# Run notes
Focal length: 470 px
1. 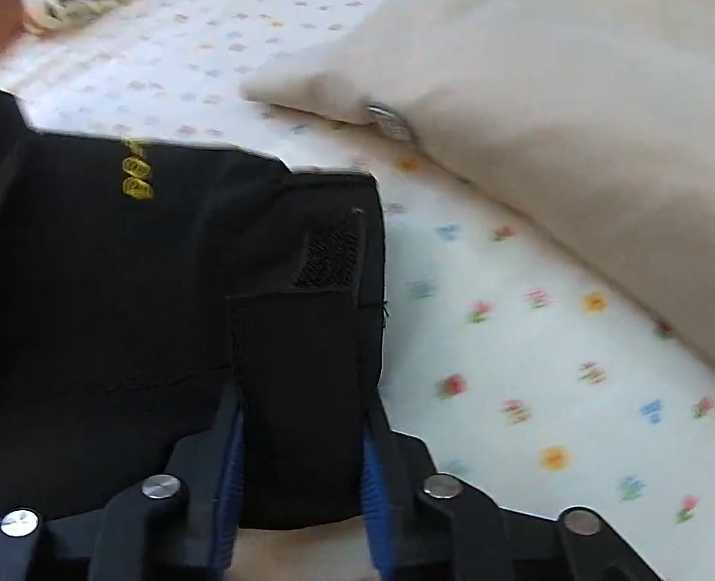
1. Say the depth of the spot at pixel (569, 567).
Around 6.0 centimeters
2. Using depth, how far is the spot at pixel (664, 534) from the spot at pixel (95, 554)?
Around 12.7 centimeters
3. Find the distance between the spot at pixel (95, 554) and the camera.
Around 5.4 centimeters
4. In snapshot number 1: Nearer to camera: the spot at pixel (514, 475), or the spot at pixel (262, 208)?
The spot at pixel (514, 475)
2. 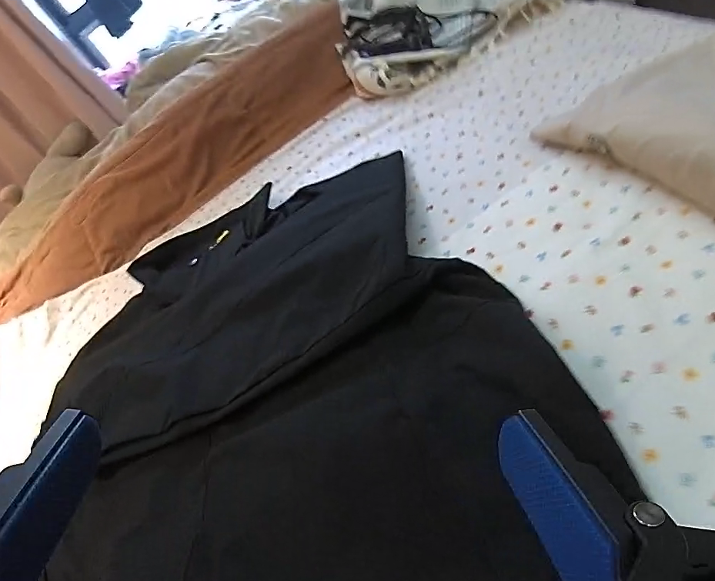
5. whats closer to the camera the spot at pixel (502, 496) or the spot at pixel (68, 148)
The spot at pixel (502, 496)
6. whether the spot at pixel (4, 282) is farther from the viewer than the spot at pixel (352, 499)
Yes
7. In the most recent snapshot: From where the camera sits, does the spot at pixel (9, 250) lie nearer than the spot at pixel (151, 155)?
No
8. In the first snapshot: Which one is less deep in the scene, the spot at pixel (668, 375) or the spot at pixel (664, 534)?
The spot at pixel (664, 534)
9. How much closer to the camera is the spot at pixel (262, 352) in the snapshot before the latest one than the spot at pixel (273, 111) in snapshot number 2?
72.8 centimeters
